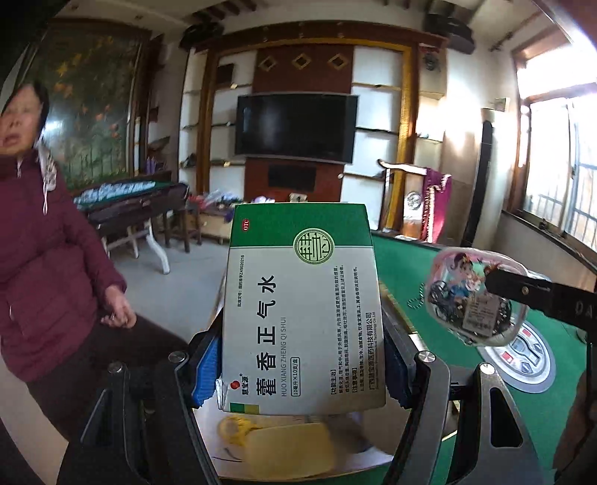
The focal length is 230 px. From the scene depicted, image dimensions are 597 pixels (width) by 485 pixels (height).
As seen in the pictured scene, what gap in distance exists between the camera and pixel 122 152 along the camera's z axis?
188.8 cm

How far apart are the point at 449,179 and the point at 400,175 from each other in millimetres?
864

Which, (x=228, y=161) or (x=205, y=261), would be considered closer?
(x=205, y=261)

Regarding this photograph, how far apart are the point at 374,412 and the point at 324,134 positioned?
6.889 feet

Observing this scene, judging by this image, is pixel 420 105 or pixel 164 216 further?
pixel 164 216

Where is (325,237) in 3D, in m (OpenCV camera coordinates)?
(0.012, -0.007, 0.104)

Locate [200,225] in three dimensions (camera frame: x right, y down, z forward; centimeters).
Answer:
(-96.7, -27.0, 207.9)

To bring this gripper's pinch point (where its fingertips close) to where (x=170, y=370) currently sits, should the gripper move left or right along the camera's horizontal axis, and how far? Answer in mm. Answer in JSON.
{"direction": "left", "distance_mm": 45}

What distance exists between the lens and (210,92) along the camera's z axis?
1.968 meters

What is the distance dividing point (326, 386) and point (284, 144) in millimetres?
2214

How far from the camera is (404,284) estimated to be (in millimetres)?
404

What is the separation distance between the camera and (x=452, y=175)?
1.699 metres

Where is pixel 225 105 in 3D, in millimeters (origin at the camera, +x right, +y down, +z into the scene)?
(-822, -1635, 2049)

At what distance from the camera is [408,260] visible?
0.510m

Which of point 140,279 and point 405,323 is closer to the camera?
point 405,323

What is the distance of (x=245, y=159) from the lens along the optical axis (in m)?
2.243

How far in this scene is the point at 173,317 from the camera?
1.200 metres

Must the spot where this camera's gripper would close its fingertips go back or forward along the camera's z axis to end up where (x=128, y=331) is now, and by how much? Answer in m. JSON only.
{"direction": "forward", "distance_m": 0.235}

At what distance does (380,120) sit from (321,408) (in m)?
2.269

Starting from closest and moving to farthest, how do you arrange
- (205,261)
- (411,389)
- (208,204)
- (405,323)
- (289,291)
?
(411,389), (289,291), (405,323), (205,261), (208,204)

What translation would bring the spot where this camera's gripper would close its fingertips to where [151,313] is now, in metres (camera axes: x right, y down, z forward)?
(-0.933, 0.344, 1.061)

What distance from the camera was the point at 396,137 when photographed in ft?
5.915

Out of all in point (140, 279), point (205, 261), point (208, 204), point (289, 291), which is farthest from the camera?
point (208, 204)

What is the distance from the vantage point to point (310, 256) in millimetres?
100

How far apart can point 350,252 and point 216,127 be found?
2678 mm

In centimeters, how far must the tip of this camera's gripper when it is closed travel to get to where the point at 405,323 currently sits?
17.9

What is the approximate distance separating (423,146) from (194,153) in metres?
2.429
